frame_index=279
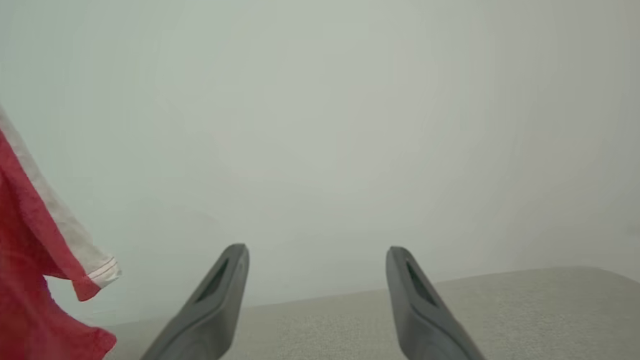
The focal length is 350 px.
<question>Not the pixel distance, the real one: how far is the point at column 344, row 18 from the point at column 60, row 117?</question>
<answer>57.1 cm</answer>
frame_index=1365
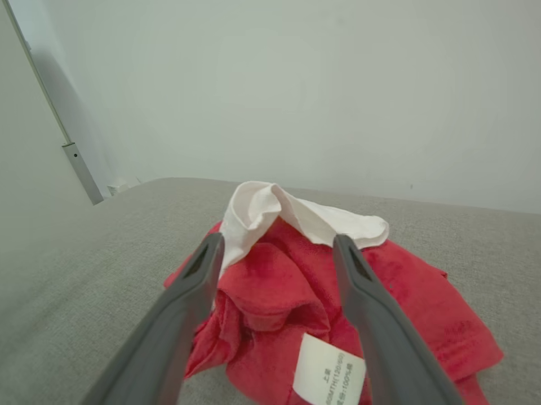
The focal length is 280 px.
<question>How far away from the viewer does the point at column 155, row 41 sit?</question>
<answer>74.7 cm</answer>
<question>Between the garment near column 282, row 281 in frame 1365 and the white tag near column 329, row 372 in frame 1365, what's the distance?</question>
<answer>4.4 cm</answer>
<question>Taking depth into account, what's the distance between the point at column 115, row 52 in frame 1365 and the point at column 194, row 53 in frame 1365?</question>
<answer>31.4 cm</answer>
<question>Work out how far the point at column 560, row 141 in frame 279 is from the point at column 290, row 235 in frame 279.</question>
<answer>55.4 cm</answer>
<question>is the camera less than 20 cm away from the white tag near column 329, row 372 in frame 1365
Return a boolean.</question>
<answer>true</answer>
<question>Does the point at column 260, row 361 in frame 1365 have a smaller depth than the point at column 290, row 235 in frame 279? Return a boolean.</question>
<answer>true</answer>
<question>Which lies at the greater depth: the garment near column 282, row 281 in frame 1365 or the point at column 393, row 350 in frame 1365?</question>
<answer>the garment near column 282, row 281 in frame 1365</answer>
